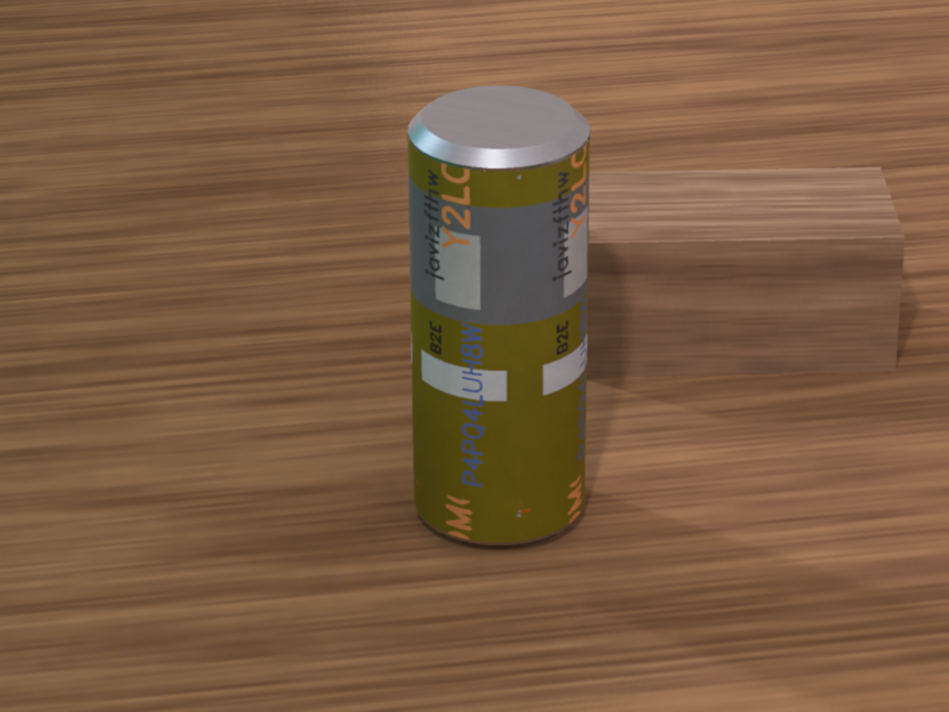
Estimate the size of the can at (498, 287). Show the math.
Real size: about 14.0 cm
Endpoints: (498, 86), (498, 548)
Size in the image = 548 - 86 = 462 px
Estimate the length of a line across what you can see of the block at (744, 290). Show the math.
Real size: about 7.3 cm
Endpoints: (743, 169), (746, 374)
Size in the image = sqrt((746 - 743)^2 + (374 - 169)^2) = 205 px
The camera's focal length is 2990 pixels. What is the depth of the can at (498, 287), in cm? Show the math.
Distance from the camera = focal length * real size / size in the image = 2990 * 14.0 / 462 = 90.6 cm
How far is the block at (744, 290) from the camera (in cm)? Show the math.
Distance from the camera = focal length * real size / size in the image = 2990 * 7.3 / 205 = 106.5 cm
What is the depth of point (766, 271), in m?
0.99
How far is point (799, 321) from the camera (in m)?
1.00
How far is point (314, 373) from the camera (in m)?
1.01
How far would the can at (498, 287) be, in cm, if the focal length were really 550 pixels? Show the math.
Distance from the camera = focal length * real size / size in the image = 550 * 14.0 / 462 = 16.7 cm
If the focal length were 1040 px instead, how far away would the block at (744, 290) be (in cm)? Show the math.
Distance from the camera = focal length * real size / size in the image = 1040 * 7.3 / 205 = 37.0 cm
